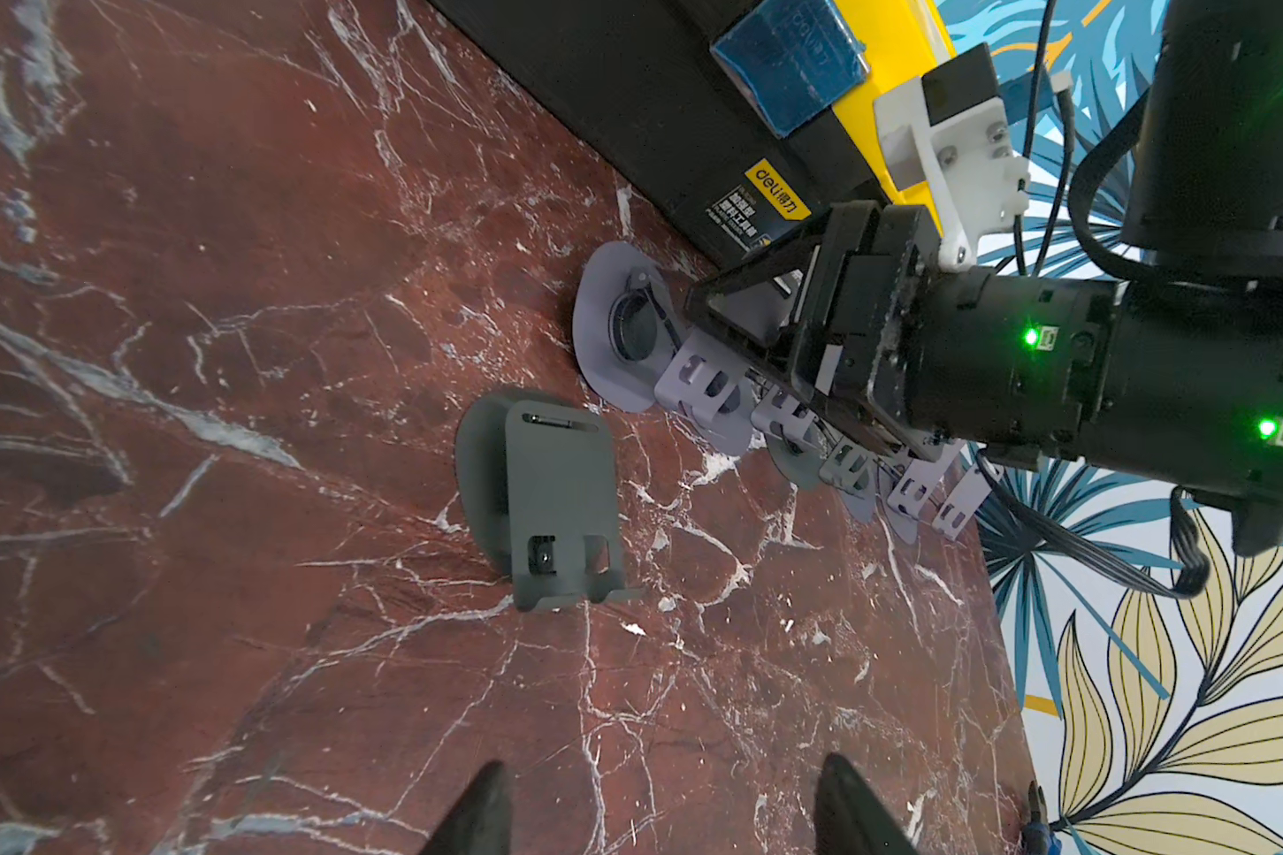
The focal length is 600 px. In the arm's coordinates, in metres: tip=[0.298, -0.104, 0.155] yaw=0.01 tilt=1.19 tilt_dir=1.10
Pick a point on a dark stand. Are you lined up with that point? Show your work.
Dark stand: at (551, 503)
Spot straight below the gripper: (307, 785)
Gap right in the image ≈ 0.062 m
Gap up in the image ≈ 0.098 m
Image right, in the arm's axes = (cos(yaw), sin(yaw)) = (cos(0.01), sin(0.01)) = (1.000, 0.010)
Image up, in the arm's axes = (-sin(yaw), cos(yaw)) = (-0.010, 1.000)
Move = gap right · image right + gap up · image up = 0.062 · (1.000, 0.010) + 0.098 · (-0.010, 1.000) = (0.061, 0.099) m
New position = tip + move = (0.298, -0.104) + (0.061, 0.099) = (0.359, -0.005) m
Distance to move = √(0.061² + 0.099²) = 0.116 m
Lined up (within 0.02 m)? 0.116 ≥ 0.02, so no
